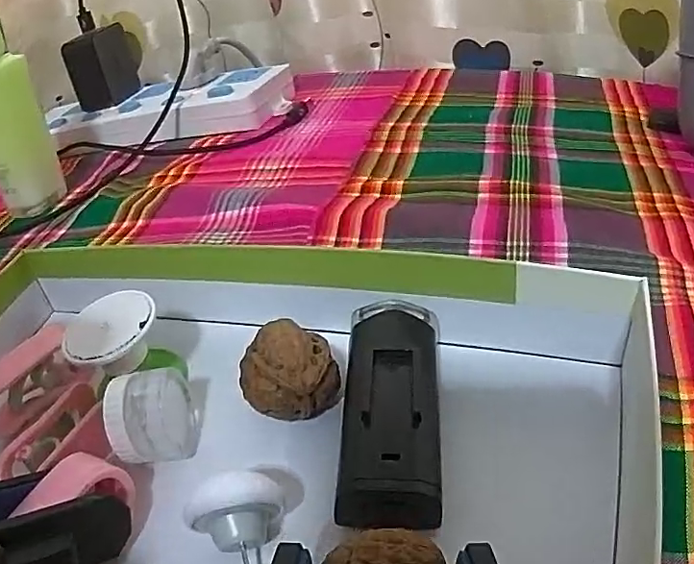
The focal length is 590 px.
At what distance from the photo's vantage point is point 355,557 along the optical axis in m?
0.110

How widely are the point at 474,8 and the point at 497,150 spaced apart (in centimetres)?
19.9

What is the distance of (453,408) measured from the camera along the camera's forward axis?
167 millimetres

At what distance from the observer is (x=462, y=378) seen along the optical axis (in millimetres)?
175

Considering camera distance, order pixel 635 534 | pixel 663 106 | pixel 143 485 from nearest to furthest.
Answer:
pixel 635 534 < pixel 143 485 < pixel 663 106

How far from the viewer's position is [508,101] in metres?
0.374

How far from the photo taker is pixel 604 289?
15.7 centimetres

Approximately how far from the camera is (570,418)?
15.7 centimetres

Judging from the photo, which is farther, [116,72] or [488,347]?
[116,72]

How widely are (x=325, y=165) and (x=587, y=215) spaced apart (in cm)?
14.2

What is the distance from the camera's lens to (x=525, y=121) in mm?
343

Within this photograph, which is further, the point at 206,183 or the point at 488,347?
the point at 206,183

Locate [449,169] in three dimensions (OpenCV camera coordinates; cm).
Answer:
(5.1, -5.9, 29.8)

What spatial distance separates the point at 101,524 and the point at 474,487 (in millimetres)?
97

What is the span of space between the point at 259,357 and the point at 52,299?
134 mm

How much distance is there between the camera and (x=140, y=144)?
37.4 cm

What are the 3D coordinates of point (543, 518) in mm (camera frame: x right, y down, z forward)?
(49, 58, 133)

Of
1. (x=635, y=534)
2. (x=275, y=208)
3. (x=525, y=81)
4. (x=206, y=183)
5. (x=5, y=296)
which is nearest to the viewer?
(x=635, y=534)

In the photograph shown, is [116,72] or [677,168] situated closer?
[677,168]

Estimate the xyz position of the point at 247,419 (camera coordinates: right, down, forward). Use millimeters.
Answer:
(-31, 42, 177)

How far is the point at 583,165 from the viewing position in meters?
0.288

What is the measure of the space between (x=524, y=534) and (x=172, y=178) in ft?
0.952

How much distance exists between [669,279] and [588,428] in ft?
0.283
